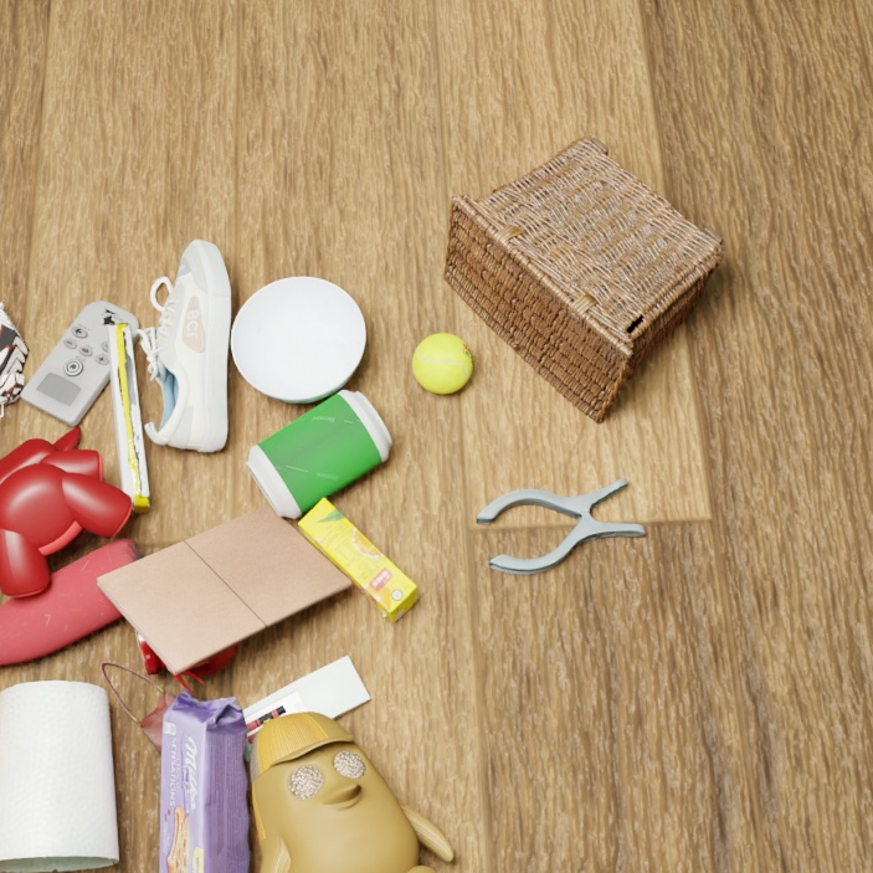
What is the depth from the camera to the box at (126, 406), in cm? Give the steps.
Edge pixels: (119, 322), (137, 512)
Real span across the line of sight: about 20.7 cm
Span in the image = sqrt((137 - 119)^2 + (512 - 322)^2) = 191 px
Focal length: about 1140 px
Depth = focal length * real span / span in the image = 1140 * 20.7 / 191 = 123.5 cm
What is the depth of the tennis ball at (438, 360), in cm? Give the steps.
Edge pixels: (411, 364), (474, 365)
Real span across the line of sight: about 6.8 cm
Span in the image = sqrt((474 - 411)^2 + (365 - 364)^2) = 63 px
Depth = focal length * real span / span in the image = 1140 * 6.8 / 63 = 123.0 cm
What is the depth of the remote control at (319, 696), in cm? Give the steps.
Edge pixels: (245, 749), (367, 688)
Real span across the line of sight: about 13.6 cm
Span in the image = sqrt((367 - 245)^2 + (749 - 688)^2) = 136 px
Depth = focal length * real span / span in the image = 1140 * 13.6 / 136 = 114.0 cm
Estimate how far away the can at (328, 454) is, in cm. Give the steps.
Edge pixels: (262, 492), (379, 414)
Real span across the line of sight: about 14.7 cm
Span in the image = sqrt((379 - 262)^2 + (492 - 414)^2) = 141 px
Depth = focal length * real span / span in the image = 1140 * 14.7 / 141 = 118.9 cm
